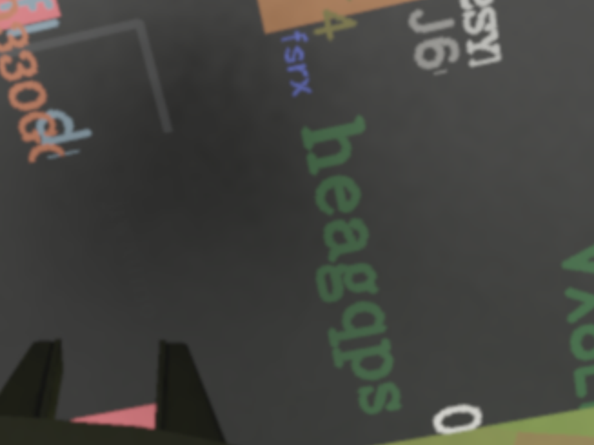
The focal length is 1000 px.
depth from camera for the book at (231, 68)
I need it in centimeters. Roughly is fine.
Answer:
around 16 centimeters
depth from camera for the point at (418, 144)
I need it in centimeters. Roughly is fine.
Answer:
around 16 centimeters
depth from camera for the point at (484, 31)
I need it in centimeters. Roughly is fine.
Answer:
around 16 centimeters
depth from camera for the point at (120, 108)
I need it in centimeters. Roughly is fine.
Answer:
around 16 centimeters
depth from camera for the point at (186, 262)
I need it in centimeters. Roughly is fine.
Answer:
around 17 centimeters
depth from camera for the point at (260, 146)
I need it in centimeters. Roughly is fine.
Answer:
around 16 centimeters
